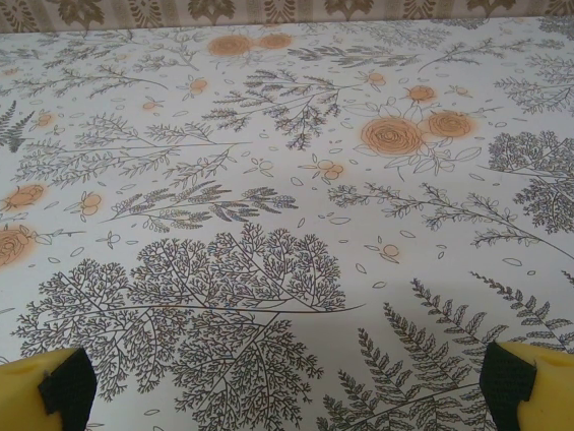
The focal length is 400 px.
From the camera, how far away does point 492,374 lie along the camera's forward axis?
0.091 metres

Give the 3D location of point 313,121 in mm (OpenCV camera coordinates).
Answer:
(18, -66, 277)

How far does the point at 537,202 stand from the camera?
22.0cm

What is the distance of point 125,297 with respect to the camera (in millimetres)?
193

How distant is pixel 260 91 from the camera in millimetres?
304

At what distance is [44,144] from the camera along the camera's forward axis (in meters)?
0.275

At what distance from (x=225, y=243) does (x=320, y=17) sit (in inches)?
11.90

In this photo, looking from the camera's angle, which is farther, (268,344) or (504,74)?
(504,74)

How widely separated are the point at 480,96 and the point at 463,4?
0.531 feet

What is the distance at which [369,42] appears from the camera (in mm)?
346

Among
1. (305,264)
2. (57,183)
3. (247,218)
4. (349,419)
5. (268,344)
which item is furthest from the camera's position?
(57,183)

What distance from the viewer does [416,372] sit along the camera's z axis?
164mm

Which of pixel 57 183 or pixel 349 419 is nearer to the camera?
pixel 349 419

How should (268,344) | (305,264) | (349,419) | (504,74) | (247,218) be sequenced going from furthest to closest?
(504,74), (247,218), (305,264), (268,344), (349,419)

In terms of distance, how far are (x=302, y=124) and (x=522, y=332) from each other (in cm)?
17.9

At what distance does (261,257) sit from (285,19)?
1.008ft

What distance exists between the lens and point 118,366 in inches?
6.75

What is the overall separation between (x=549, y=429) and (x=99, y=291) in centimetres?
18.8

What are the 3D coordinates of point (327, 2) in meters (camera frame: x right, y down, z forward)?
(0.041, -0.214, 0.396)

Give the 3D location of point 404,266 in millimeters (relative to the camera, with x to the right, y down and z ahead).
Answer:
(58, 25, 197)

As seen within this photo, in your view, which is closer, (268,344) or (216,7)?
(268,344)

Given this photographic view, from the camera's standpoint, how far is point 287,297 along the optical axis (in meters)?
0.190

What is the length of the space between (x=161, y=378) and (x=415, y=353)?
0.109 m
